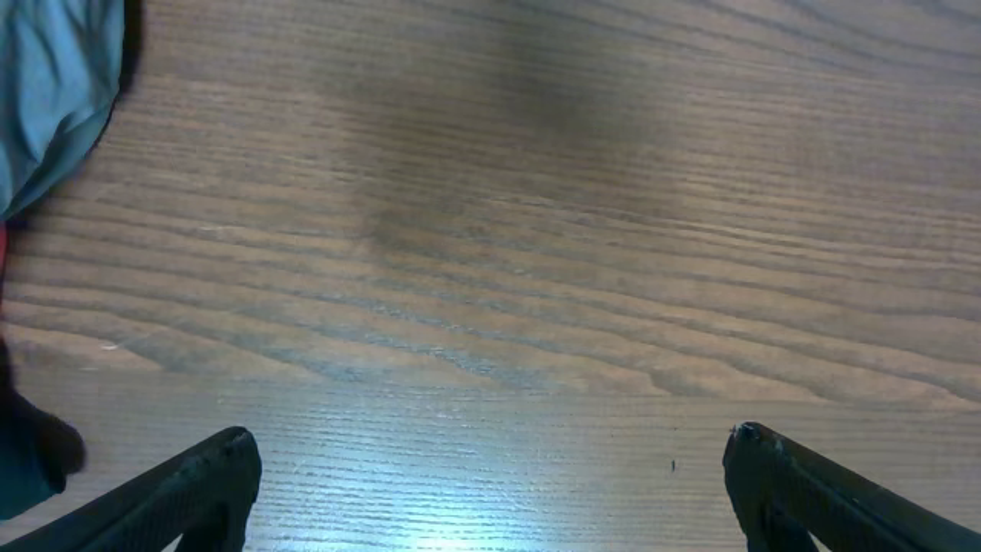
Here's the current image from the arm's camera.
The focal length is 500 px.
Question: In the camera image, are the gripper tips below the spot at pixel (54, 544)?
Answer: no

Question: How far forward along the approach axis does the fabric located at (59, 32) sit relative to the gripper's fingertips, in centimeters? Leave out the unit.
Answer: 15.3

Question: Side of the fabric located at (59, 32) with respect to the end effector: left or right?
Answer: left

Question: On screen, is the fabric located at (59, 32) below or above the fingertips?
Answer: above

